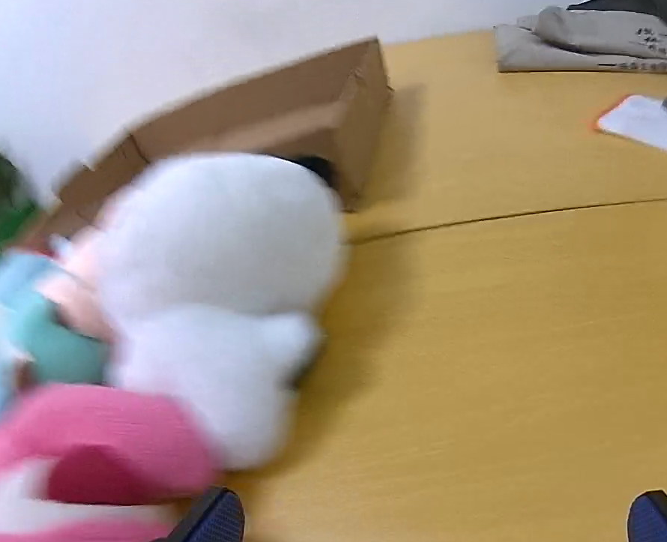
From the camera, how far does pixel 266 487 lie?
22.5 centimetres

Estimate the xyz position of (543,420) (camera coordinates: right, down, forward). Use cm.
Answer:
(10.1, 7.1, 19.8)

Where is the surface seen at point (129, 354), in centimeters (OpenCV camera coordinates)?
(-12.1, 4.3, 24.8)

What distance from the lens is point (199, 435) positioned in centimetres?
21.4

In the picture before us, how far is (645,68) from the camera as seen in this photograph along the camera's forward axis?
20.98 inches

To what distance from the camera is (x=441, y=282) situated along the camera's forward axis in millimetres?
301

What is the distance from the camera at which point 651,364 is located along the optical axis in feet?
0.645

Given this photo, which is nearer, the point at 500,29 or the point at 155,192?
the point at 155,192

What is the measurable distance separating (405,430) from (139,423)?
0.134 meters

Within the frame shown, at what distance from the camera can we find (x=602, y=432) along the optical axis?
18.1 cm

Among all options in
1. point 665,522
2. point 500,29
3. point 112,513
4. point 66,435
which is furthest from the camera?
point 500,29

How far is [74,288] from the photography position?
31.5 cm

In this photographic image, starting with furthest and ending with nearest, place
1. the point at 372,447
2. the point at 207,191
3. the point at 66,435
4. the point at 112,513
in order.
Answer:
the point at 207,191, the point at 372,447, the point at 66,435, the point at 112,513

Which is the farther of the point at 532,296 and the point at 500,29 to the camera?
the point at 500,29

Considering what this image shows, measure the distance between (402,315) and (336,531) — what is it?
14.1 centimetres

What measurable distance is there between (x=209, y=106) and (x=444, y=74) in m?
0.365

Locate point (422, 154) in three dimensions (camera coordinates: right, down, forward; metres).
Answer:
(0.086, -0.121, 0.461)

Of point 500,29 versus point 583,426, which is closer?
point 583,426

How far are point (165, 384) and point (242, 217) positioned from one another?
9.7 cm

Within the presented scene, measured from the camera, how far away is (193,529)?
0.282 feet

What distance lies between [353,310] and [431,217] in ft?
0.358

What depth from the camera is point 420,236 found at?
0.349m

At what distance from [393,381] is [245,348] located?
0.084 meters
